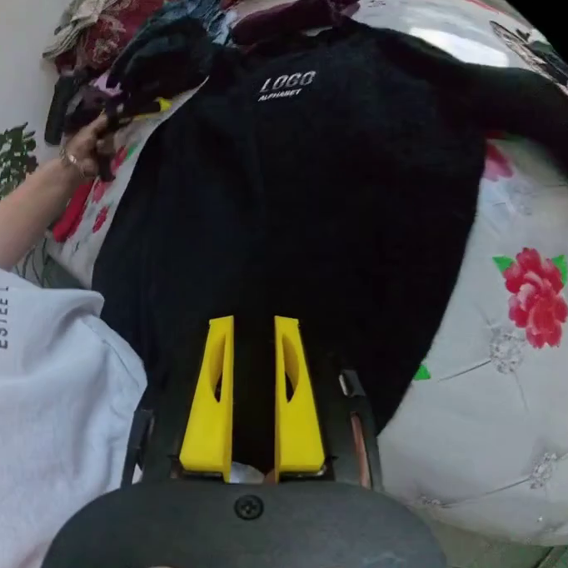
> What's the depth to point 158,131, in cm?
I'd estimate 38.9 cm.
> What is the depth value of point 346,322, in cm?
Estimated at 17.6 cm.
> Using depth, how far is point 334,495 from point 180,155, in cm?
Just about 42.4 cm.
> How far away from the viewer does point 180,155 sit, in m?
Estimated at 0.326 m.
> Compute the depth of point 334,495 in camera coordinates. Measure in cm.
Roughly 4.0 cm from the viewpoint.
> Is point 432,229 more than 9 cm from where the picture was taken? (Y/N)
Y
